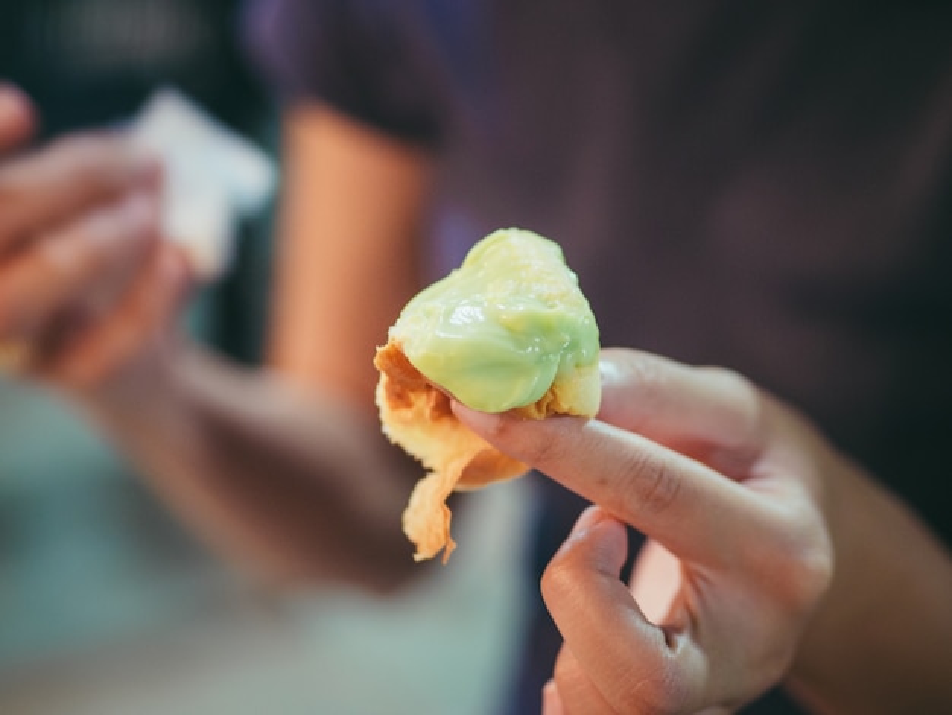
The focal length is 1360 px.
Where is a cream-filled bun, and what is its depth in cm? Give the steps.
Pixel: (484, 368)
Endpoints: (405, 530), (551, 244)
Apparent size = √((551 − 405)² + (530 − 244)²) = 321 px
Physical size ≈ 6.3 cm
Distance from the camera = focal length × physical size / apparent size = 1360 × 6.3 / 321 = 26.7 cm
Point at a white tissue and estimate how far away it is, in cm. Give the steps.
Pixel: (203, 178)
Endpoints: (169, 88), (227, 266)
Apparent size = √((227 − 169)² + (266 − 88)²) = 187 px
Physical size ≈ 6.6 cm
Distance from the camera = focal length × physical size / apparent size = 1360 × 6.6 / 187 = 48.0 cm
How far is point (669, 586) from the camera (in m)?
0.290
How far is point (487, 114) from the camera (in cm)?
46.5
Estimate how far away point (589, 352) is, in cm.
26.9
